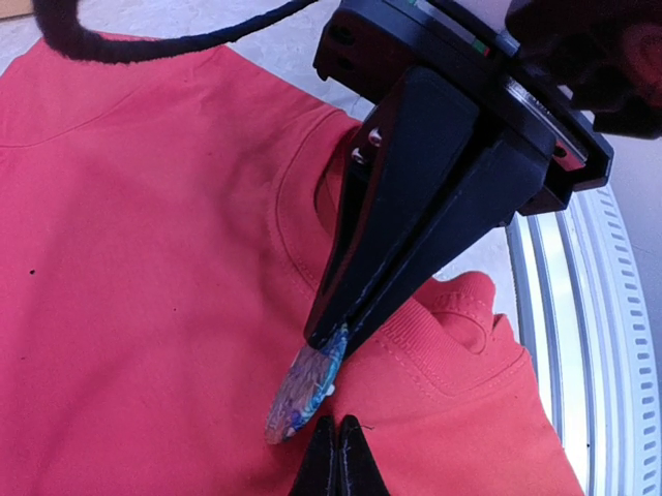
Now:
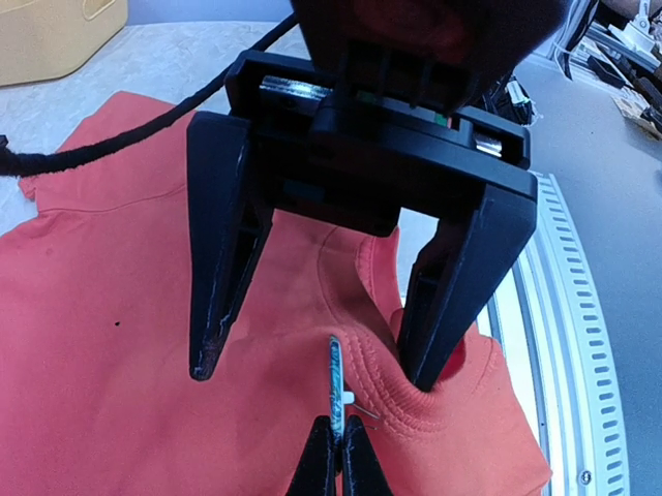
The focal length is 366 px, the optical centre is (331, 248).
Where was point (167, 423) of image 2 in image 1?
[151, 449]
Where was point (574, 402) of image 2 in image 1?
[621, 422]
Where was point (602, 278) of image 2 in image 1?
[648, 284]
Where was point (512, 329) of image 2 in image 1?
[568, 336]
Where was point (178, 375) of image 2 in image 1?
[166, 386]
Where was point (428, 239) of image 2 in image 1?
hidden
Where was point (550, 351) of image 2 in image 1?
[603, 364]
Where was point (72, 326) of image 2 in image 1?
[31, 310]
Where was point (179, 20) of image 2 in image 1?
out of view
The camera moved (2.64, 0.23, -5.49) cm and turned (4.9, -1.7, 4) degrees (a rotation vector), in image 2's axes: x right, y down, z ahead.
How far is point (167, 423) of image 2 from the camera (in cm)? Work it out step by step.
Match in image 1: (151, 449)
Lens distortion: too large to triangulate
Depth ≈ 17.3 cm
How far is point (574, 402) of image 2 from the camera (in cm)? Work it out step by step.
Match in image 1: (621, 422)
Lens distortion: too large to triangulate
Depth ≈ 20.2 cm
